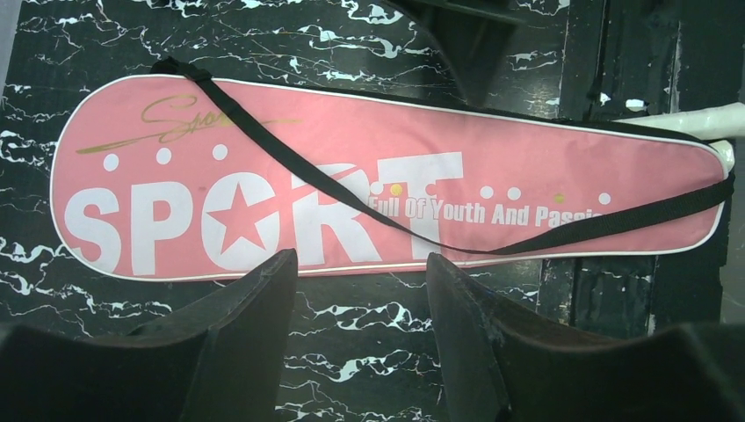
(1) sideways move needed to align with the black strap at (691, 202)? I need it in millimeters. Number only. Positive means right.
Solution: 282
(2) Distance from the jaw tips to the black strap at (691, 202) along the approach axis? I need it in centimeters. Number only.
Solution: 13.5
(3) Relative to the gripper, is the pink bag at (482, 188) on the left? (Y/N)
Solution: N
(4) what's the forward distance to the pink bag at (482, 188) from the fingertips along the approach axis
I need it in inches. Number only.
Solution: 6.5
